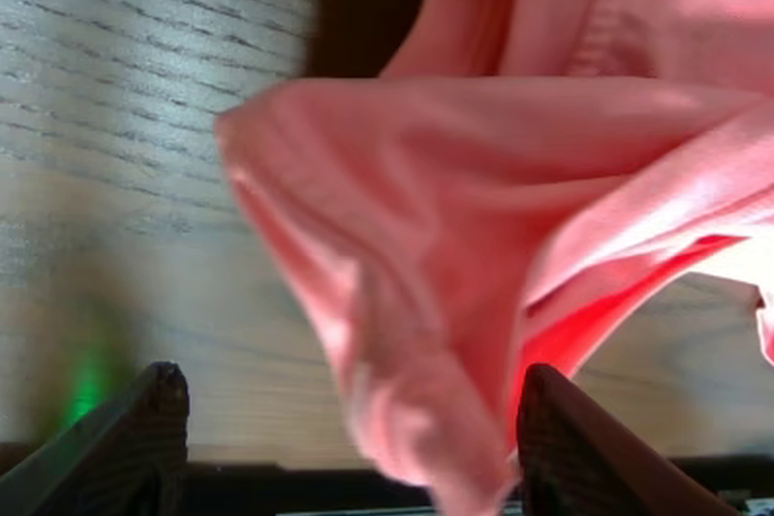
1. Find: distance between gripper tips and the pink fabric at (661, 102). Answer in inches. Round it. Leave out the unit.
3
